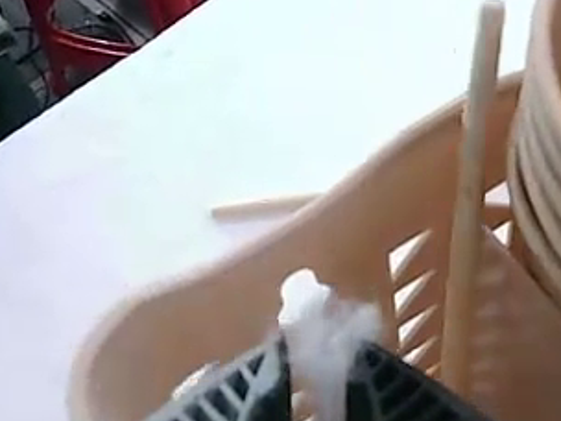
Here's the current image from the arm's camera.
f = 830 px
Where along the depth axis is the surface at 346,272, counting from the camera? Roughly is fine.
Answer: About 7 in
how far apart the surface at 89,41 and the surface at 58,373
Roughly is fine.
Answer: About 39 in
what depth is the surface at 130,167 at
Roughly is fine.
Answer: About 14 in
Find the distance between the surface at 187,60 and the camera. Roughly is fine.
Answer: About 15 in
